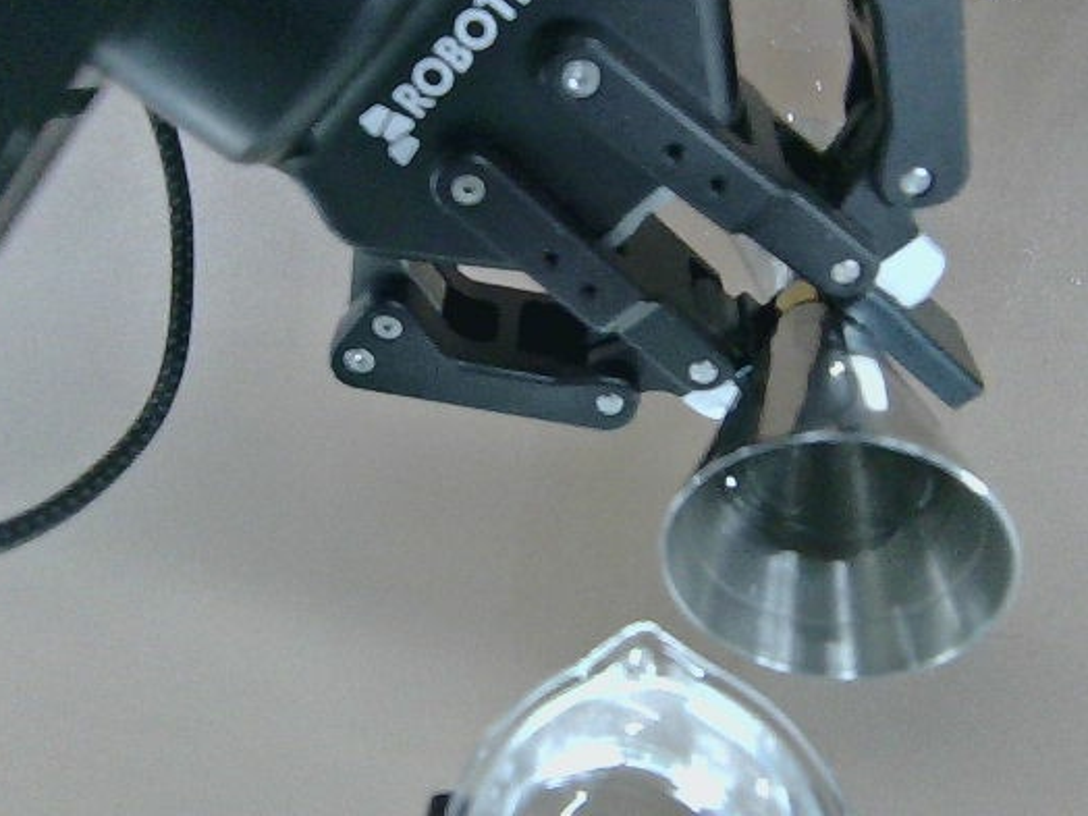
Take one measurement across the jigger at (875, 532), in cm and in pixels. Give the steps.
True size ≈ 4.5 cm
Endpoints: (716, 439), (1001, 605)
Size in pixels = √((1001 − 716)² + (605 − 439)²) = 330 px
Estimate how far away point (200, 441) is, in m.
0.514
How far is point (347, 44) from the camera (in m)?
0.120
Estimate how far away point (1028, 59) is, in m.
0.356
